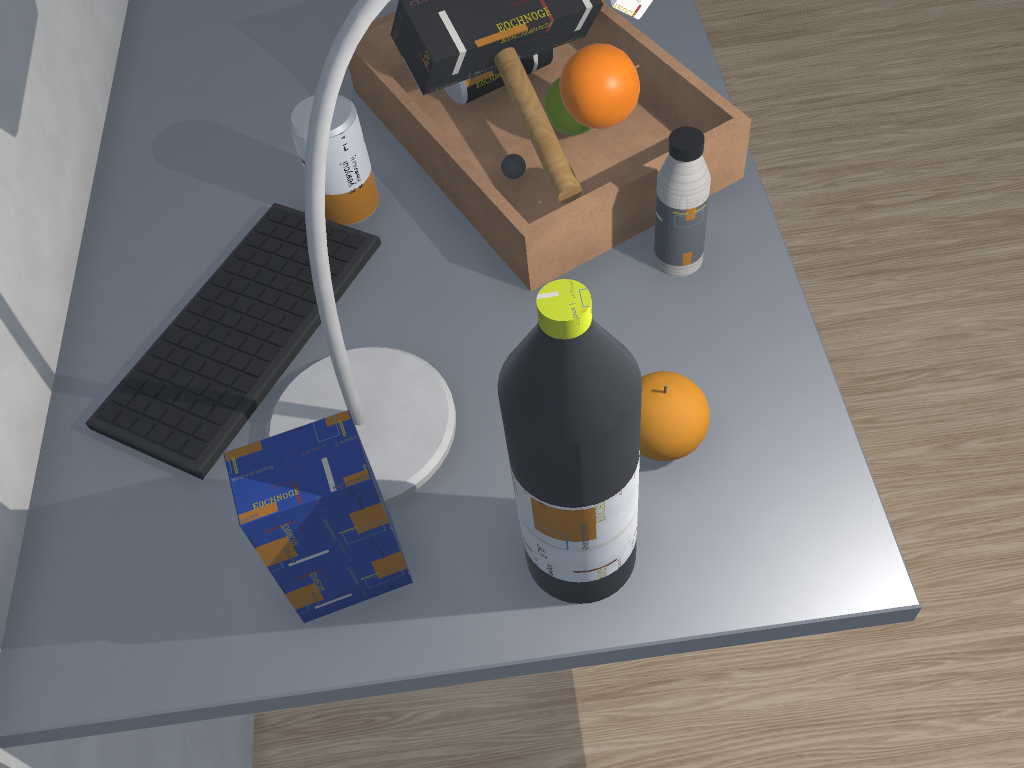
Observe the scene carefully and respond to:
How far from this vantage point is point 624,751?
134.4cm

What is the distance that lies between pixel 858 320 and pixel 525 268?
983 mm

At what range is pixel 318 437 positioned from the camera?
2.239ft

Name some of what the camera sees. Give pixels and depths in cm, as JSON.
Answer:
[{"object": "bottle", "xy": [682, 204], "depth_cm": 87.8}, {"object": "can", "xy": [343, 162], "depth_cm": 96.4}]

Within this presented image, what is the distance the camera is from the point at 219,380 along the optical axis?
908 mm

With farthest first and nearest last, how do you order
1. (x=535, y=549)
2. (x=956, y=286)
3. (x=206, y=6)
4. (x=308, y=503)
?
(x=956, y=286), (x=206, y=6), (x=535, y=549), (x=308, y=503)

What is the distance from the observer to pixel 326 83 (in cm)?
59.5

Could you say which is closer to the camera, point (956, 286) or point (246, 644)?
point (246, 644)

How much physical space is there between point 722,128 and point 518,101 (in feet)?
0.672

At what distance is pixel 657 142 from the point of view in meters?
1.062

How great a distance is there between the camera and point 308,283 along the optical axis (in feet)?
3.185

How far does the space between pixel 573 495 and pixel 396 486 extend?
23.6 centimetres

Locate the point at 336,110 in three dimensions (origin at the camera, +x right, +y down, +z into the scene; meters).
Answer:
(-0.167, -0.261, 0.952)

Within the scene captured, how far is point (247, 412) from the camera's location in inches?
35.17

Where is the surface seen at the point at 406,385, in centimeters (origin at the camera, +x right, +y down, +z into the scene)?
(-9.4, 0.1, 88.5)

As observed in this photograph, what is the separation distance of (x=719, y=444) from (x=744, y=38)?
5.311 feet

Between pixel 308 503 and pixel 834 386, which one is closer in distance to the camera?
pixel 308 503

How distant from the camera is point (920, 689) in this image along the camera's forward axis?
4.454 feet
